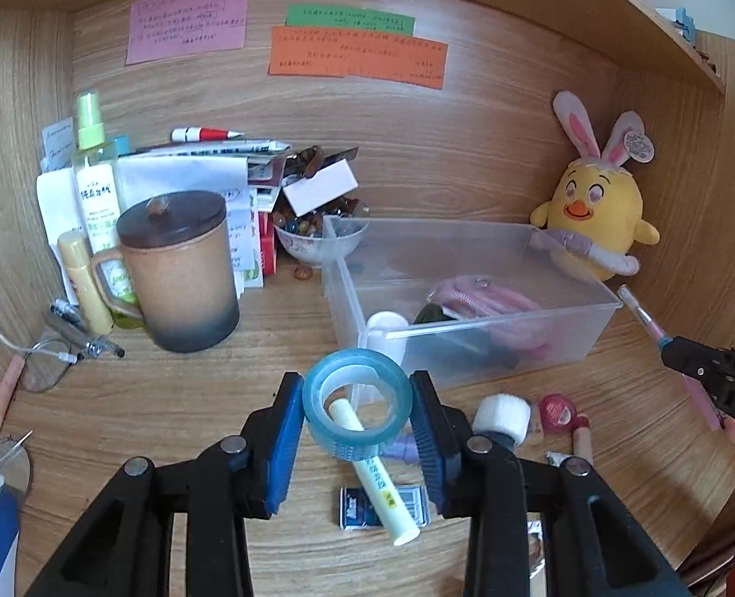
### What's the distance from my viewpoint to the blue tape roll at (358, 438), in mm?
It's roughly 102 mm from the lens.

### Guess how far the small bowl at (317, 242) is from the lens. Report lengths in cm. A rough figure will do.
It's about 33 cm away.

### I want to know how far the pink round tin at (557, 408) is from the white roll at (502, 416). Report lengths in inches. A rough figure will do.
~3 in

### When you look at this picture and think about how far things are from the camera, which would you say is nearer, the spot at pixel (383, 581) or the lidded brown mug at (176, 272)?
The spot at pixel (383, 581), by the look of it.

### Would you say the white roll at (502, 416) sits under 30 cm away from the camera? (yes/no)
Yes.

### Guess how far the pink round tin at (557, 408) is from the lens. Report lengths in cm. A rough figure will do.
23 cm from the camera.

